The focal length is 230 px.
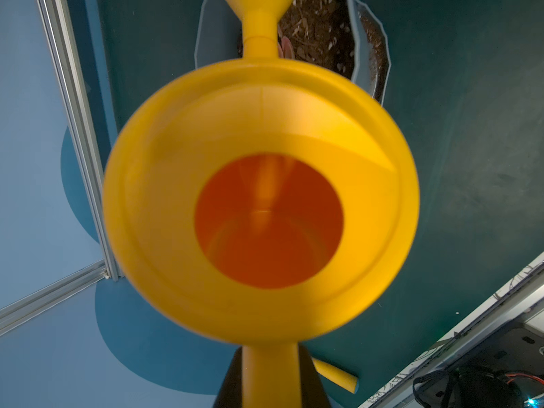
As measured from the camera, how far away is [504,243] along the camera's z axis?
0.762ft

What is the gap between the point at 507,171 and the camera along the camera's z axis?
0.705ft

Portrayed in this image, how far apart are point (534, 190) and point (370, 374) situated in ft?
1.168

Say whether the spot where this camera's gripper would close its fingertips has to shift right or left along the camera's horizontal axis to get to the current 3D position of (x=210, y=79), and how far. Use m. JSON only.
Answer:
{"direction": "left", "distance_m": 0.020}

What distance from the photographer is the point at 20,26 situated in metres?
0.371

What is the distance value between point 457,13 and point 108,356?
73.8 cm

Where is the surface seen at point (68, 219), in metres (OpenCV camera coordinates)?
(-0.461, 0.034, 0.525)

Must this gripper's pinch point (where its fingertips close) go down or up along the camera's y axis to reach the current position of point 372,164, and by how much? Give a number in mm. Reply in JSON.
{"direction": "up", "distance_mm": 68}

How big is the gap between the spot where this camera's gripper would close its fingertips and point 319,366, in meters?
0.431

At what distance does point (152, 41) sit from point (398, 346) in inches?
23.70

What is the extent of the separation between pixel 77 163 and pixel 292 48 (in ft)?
1.731

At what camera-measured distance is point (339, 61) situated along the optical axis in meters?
0.185

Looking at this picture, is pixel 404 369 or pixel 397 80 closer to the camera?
pixel 397 80

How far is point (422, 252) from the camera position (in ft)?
0.910

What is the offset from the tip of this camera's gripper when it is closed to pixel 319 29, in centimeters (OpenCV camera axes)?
(3.5, -18.1, 9.3)

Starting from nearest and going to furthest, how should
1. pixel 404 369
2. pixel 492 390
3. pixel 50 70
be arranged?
pixel 492 390, pixel 404 369, pixel 50 70

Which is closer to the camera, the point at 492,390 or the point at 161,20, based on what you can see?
the point at 492,390

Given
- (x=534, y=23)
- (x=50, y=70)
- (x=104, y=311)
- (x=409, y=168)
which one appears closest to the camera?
(x=409, y=168)

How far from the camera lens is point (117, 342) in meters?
0.498

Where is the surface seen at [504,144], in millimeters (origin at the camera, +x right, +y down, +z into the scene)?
(214, -51, 211)

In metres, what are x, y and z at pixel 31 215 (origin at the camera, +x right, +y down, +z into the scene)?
(-0.486, 0.022, 0.470)

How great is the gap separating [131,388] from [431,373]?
551mm

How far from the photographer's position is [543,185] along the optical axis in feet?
0.671

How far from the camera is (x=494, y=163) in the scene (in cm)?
21.8

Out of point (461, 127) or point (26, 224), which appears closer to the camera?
point (461, 127)

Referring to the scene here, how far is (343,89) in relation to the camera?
71 mm

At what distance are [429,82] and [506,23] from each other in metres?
0.056
